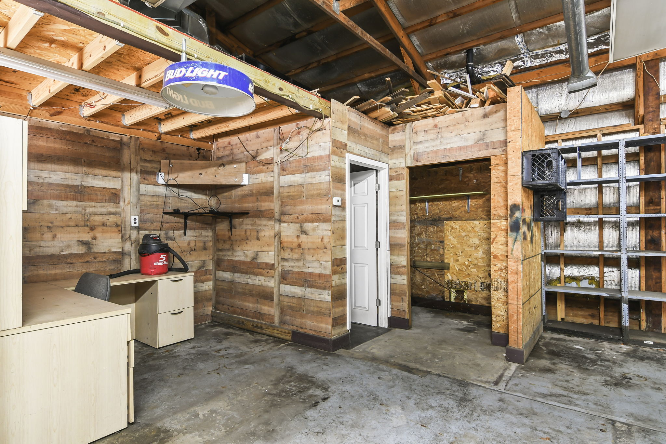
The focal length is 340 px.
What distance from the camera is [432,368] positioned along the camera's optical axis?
3.15 m

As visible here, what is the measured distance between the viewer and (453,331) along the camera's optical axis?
428cm

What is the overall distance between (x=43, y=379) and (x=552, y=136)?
18.7 ft

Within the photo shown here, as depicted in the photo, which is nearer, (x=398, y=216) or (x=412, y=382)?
(x=412, y=382)

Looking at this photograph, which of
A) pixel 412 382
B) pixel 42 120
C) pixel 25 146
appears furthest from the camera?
pixel 42 120

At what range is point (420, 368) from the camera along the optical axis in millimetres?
3139

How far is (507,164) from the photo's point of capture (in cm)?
351

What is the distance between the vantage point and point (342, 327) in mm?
3672

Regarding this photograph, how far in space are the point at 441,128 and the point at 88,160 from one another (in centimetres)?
403

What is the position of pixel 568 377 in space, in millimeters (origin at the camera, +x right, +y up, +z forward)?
(2070, -1365, 2955)

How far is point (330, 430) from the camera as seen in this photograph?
2178 mm

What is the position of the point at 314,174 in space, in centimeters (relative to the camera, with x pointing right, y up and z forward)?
(-20, 51, 365)

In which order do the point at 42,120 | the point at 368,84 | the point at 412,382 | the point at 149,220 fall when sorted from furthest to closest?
the point at 368,84 > the point at 149,220 > the point at 42,120 > the point at 412,382

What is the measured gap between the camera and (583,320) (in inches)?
176

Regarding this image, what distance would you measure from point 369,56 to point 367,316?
3473 mm

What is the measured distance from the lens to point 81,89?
2.94 m

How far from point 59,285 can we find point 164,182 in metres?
1.65

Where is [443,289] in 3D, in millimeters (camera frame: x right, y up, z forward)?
(1824, -1117, 5547)

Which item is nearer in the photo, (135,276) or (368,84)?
(135,276)

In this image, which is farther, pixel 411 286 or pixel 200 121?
pixel 411 286

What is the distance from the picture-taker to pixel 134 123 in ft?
12.1

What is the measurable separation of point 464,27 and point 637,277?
375 centimetres

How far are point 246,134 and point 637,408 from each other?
462cm
